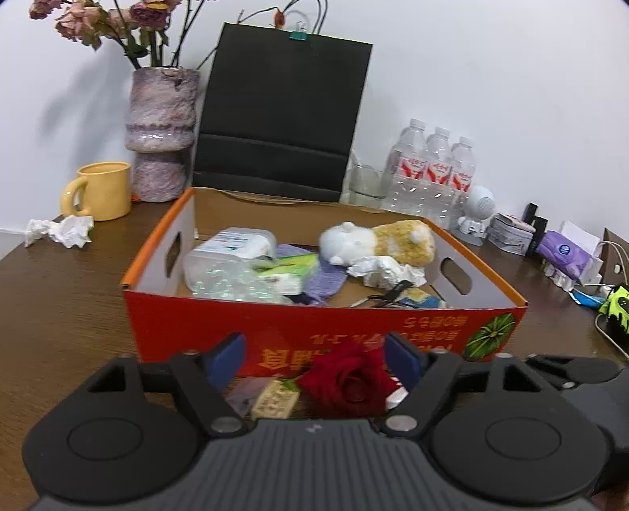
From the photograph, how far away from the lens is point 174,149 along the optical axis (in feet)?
1.433

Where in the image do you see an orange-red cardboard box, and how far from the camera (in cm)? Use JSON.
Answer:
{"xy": [325, 330], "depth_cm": 18.2}

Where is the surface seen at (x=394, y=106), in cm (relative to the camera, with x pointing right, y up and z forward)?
(16.4, 30.8, 54.9)

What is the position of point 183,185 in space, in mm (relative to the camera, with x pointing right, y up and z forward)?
(-247, 134, 517)

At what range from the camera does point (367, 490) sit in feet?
0.127

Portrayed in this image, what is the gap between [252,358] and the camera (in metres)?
0.185

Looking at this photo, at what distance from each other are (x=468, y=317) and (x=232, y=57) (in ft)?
1.570

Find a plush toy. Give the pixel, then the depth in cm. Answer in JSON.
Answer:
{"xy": [381, 246], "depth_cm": 34.5}

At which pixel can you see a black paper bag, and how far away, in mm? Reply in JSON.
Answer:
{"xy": [285, 112], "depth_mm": 437}

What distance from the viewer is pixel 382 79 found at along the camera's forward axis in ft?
1.710

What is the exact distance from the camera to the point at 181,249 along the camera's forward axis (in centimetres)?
29.2

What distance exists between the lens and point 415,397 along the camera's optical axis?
0.069 m

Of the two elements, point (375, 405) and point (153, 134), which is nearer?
point (375, 405)

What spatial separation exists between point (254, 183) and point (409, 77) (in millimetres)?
390

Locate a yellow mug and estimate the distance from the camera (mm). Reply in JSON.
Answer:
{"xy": [103, 192], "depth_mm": 354}

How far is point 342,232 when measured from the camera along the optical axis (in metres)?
0.342

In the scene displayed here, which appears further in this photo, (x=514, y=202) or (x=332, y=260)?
(x=514, y=202)

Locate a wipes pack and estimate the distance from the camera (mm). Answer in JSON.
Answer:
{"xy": [564, 253], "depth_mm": 495}

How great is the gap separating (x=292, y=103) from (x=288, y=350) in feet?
1.283

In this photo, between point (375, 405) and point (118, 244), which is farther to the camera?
point (118, 244)

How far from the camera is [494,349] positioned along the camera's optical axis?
9.68 inches

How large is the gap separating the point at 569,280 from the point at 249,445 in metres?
0.727

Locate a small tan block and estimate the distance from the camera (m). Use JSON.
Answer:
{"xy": [275, 400], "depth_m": 0.172}
